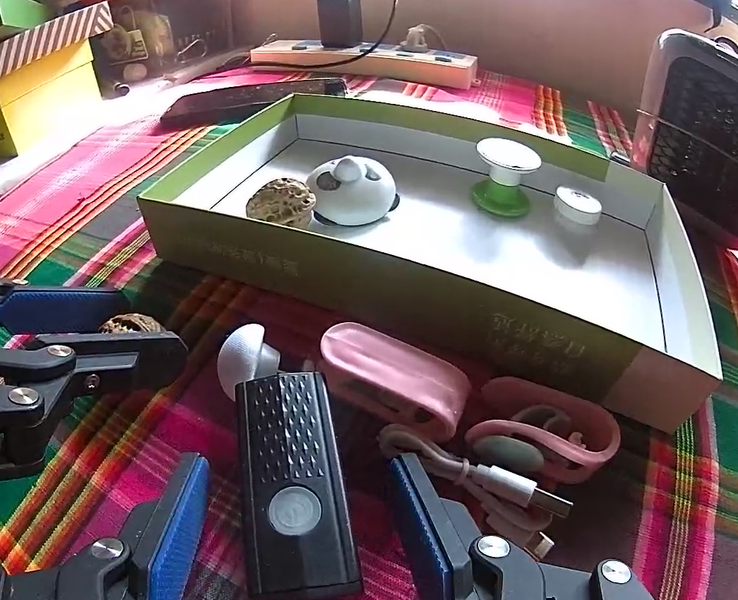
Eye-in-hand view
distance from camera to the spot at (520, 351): 142 millimeters.
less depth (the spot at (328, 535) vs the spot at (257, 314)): The spot at (328, 535).
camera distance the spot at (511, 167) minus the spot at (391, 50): -225 millimeters.
